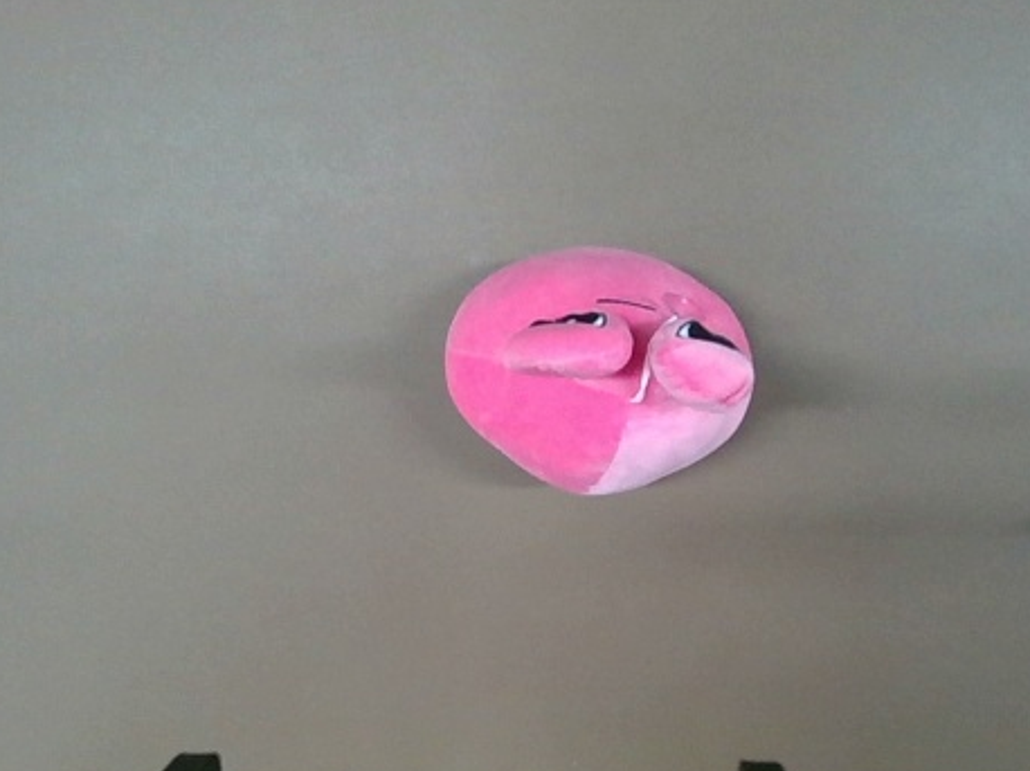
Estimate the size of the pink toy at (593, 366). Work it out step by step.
Real size ≈ 17.5 cm
Edges: (463, 301), (729, 434)
Apparent size = √((729 − 463)² + (434 − 301)²) = 297 px
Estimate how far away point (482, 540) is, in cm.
62.6
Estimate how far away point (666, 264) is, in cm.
53.5
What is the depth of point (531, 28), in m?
0.539
